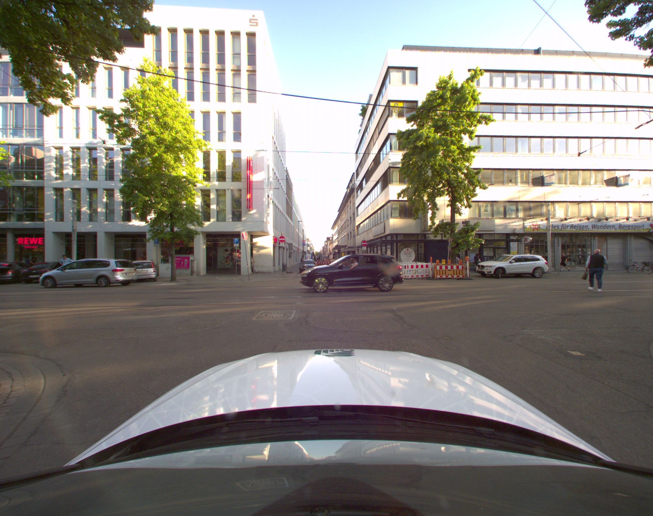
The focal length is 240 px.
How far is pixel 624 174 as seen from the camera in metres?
23.6

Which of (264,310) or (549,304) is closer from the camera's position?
(264,310)

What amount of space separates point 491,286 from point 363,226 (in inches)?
981

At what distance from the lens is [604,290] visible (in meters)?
10.4

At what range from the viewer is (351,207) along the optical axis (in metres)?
47.4

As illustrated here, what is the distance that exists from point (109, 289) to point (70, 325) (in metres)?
8.53

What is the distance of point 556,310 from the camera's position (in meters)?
6.83

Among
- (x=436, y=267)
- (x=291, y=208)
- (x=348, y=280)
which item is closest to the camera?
(x=348, y=280)

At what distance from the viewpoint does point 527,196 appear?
23.1 meters

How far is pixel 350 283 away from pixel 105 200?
23352 millimetres

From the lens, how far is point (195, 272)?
20.8 metres

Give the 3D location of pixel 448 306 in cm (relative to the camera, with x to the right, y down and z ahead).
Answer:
(354, 149, 738)

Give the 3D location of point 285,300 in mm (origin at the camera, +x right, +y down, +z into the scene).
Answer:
(-1670, 1567, 8881)

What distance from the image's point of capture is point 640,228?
23.7m

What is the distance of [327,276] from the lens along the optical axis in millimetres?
10880

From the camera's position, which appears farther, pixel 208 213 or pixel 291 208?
pixel 291 208

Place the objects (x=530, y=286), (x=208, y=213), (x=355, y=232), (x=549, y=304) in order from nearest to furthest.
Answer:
(x=549, y=304), (x=530, y=286), (x=208, y=213), (x=355, y=232)

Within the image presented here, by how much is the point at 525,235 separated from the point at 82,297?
105 ft

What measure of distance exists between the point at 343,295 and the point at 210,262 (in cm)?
1949

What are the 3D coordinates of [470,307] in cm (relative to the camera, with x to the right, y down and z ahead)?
(417, 149, 732)

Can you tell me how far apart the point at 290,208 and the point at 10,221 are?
99.6ft

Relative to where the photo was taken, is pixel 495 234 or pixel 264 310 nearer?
pixel 264 310

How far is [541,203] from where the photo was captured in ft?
82.0
